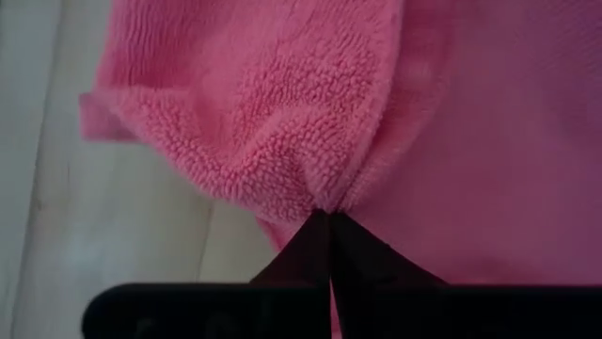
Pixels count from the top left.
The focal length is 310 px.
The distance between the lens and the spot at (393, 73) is 4.0 in.
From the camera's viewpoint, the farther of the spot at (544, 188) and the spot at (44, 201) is the spot at (44, 201).
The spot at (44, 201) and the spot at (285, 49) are 7.3 in apart.
